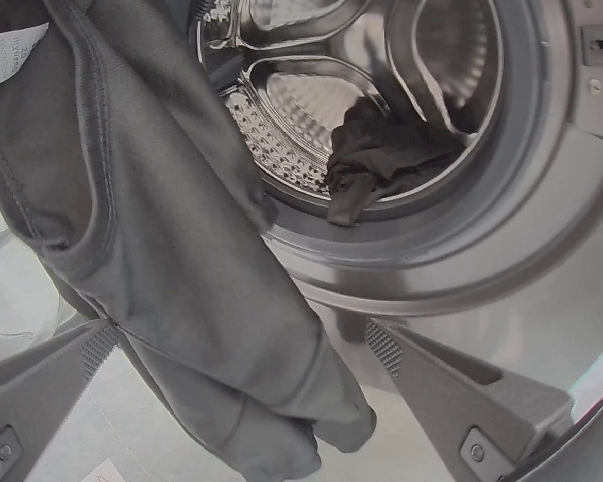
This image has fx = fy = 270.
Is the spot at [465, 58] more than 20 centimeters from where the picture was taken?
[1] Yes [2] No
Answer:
1
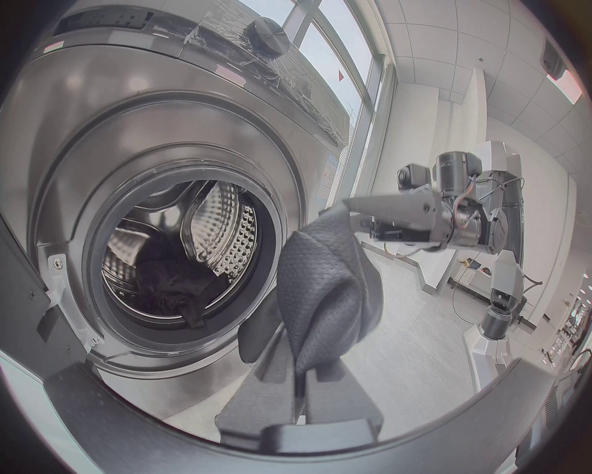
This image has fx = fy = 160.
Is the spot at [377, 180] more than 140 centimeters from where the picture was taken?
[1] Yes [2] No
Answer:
1
